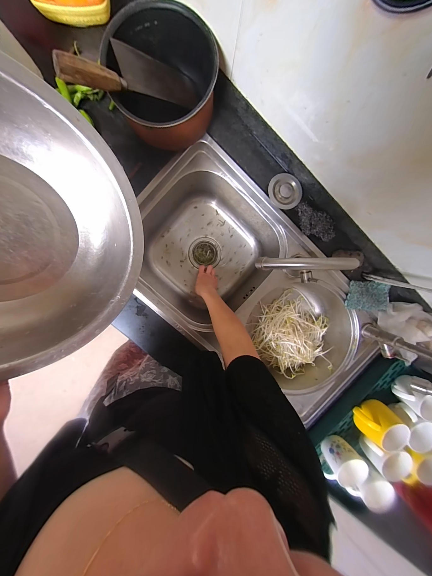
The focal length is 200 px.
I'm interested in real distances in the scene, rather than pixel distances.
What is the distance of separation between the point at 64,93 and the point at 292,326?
81.5cm

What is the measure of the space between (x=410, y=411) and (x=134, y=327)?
725 millimetres

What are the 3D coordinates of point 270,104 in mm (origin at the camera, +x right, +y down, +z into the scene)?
(105, -353, 393)

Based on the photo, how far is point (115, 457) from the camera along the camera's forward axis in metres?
0.230

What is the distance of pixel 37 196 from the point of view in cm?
30.5

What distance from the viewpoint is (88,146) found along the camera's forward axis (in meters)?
0.262

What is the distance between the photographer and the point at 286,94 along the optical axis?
1.158ft

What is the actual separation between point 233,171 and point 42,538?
62.1 centimetres

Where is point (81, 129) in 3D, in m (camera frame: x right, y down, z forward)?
(-0.165, -0.194, 0.249)

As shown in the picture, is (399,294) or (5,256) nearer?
(5,256)

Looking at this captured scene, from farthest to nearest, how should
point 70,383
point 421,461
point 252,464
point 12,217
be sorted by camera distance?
point 70,383, point 421,461, point 12,217, point 252,464

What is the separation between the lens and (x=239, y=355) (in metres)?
0.374

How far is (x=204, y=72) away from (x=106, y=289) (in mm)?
492

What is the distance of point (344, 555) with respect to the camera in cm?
86.3

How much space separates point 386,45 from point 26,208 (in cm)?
49.4

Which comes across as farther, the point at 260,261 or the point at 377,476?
the point at 377,476

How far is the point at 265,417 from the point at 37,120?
45.3 cm

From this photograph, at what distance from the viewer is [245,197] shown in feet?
1.725

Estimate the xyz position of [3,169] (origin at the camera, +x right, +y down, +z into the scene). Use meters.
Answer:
(-0.290, -0.161, 0.278)

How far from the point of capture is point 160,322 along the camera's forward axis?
531 millimetres

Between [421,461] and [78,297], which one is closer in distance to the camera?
[78,297]

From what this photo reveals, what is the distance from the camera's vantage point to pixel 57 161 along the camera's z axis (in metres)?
0.290

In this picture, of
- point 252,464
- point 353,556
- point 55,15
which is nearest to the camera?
point 252,464
